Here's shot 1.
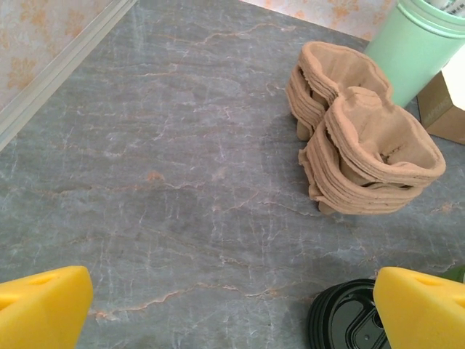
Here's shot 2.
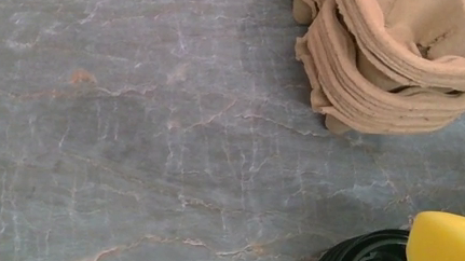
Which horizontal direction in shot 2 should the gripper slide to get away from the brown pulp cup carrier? left
